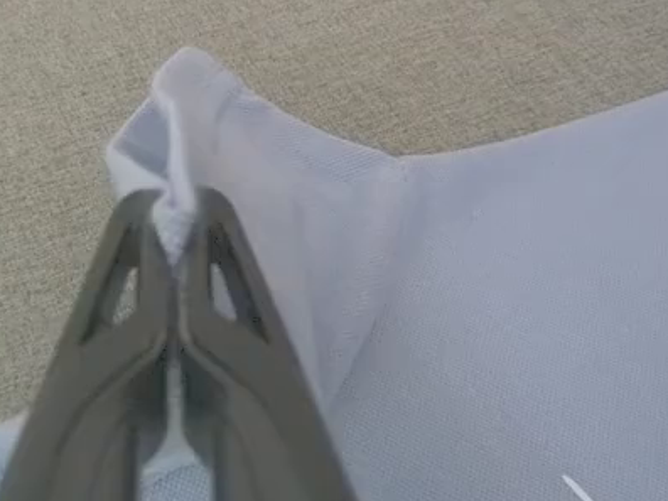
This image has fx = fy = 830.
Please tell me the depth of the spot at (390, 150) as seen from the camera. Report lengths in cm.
25.8

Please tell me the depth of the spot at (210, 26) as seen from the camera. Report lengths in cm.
27.8

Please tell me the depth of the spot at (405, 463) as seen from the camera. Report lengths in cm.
21.3

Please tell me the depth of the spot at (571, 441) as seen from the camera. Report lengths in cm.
22.1

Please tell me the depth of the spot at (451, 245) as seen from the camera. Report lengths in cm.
24.2

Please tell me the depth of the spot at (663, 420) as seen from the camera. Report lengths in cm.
22.7

